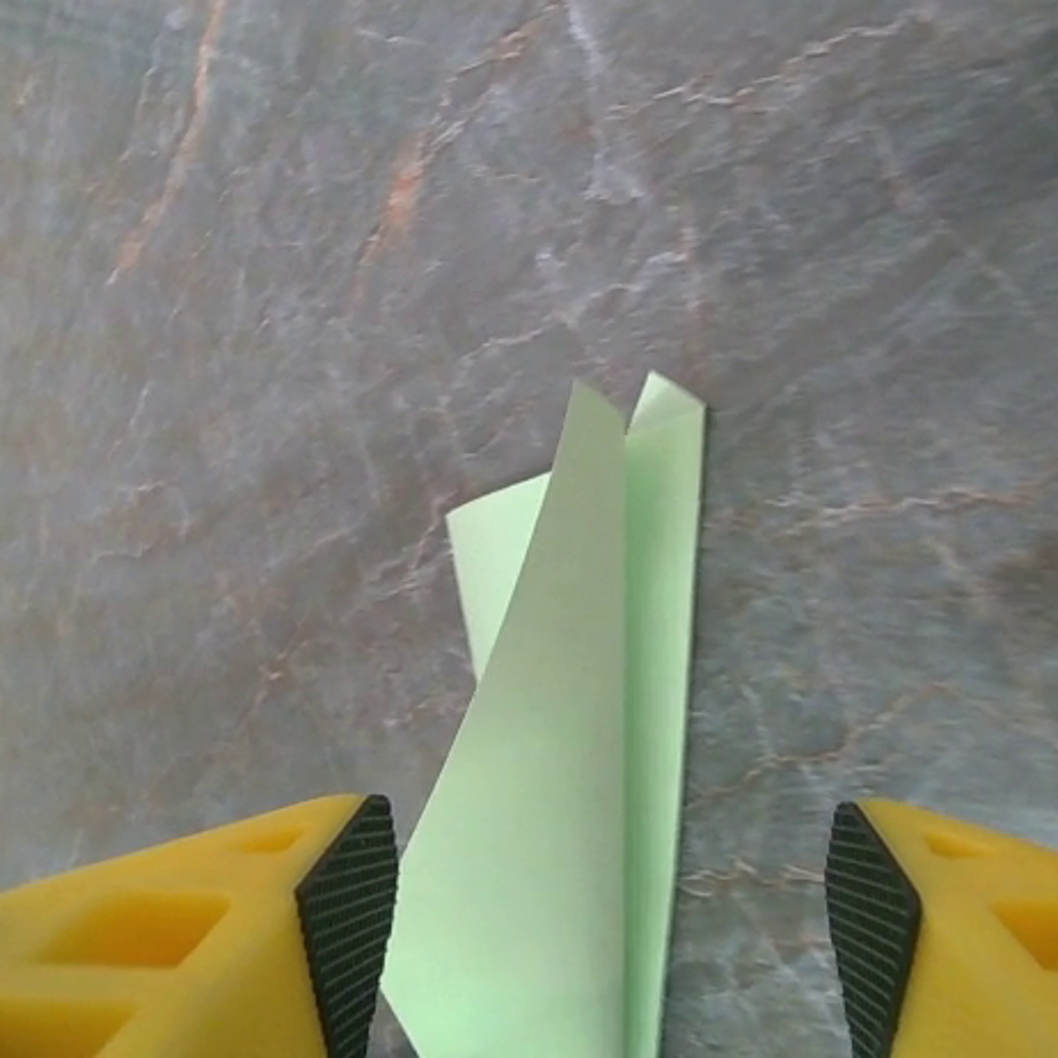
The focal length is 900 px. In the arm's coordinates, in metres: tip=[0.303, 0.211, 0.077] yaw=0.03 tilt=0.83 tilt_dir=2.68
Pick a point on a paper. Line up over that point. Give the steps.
Paper: pixel (557, 621)
Going straight down, the gripper lands at: (887, 701)
Gap right in the picture ≈ -0.050 m
Gap up in the picture ≈ 0.007 m
Picture right, in the arm's axes = (cos(yaw), sin(yaw)) = (cos(0.03), sin(0.03)) = (1.000, 0.030)
Picture up, in the arm's axes = (-sin(yaw), cos(yaw)) = (-0.030, 1.000)
Move = gap right * picture right + gap up * picture up = -0.050 * (1.000, 0.030) + 0.007 * (-0.030, 1.000) = (-0.050, 0.005) m
New position = tip + move = (0.303, 0.211) + (-0.050, 0.005) = (0.253, 0.216) m
Length of the move = sqrt((-0.050)^2 + 0.005^2) = 0.050 m
Lined up already (within 0.02 m)? 0.050 >= 0.02, so no
